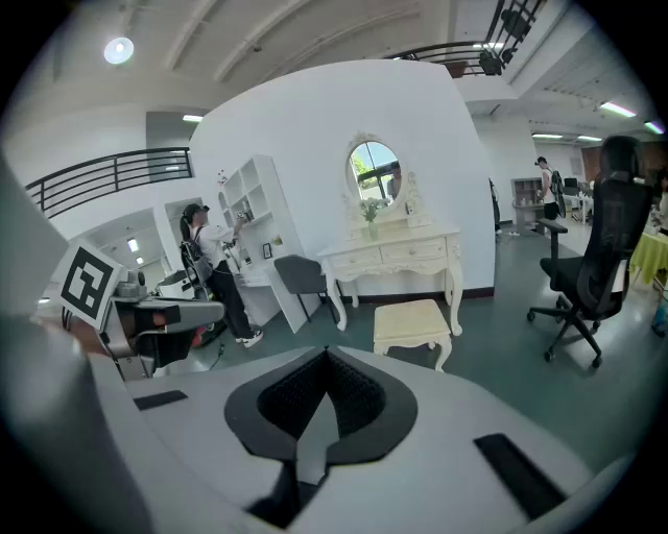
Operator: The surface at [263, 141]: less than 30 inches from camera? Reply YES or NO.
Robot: NO
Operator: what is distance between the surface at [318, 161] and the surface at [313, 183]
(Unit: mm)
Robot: The distance is about 214 millimetres.
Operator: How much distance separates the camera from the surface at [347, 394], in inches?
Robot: Somewhere near 3.2 inches.
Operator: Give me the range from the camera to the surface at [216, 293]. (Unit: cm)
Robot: I'd estimate 141.9 centimetres.
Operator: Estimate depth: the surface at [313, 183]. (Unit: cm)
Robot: About 142.6 centimetres.
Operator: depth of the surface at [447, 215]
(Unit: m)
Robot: I'd estimate 1.049 metres.
